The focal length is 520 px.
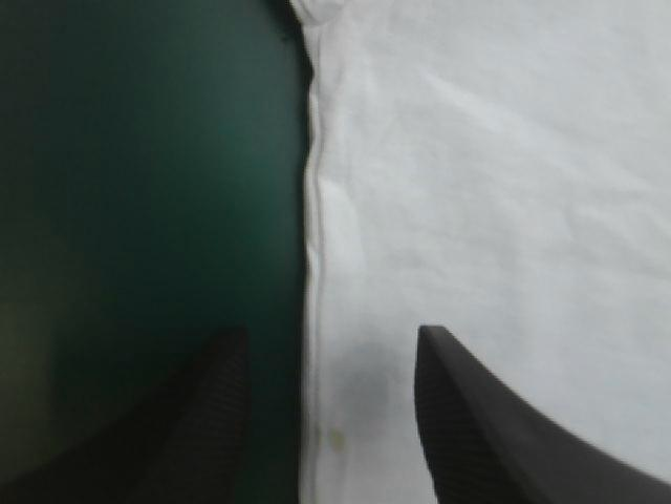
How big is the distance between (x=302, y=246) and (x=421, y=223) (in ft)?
0.105

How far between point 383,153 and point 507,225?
0.130ft

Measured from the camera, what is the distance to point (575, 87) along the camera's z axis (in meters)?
0.144

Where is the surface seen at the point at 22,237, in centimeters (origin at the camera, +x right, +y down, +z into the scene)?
(-7.1, 0.3, 12.0)

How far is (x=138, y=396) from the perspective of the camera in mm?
126

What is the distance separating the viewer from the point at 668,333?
0.491 ft

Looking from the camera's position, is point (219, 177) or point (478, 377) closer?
point (478, 377)

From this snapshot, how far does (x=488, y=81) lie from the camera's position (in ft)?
0.457

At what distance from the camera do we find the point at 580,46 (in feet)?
0.471

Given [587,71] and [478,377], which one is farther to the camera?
[587,71]

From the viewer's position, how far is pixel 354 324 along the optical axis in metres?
0.133

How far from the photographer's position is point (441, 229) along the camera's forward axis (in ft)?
0.451

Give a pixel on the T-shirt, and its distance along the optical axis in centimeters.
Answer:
(493, 189), 14.0 centimeters

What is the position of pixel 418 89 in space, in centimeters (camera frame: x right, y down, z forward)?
(2.3, -3.6, 13.6)

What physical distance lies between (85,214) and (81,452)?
2.63 inches

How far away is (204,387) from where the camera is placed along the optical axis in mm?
88

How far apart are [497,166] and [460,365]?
65mm

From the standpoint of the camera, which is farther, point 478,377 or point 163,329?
point 163,329
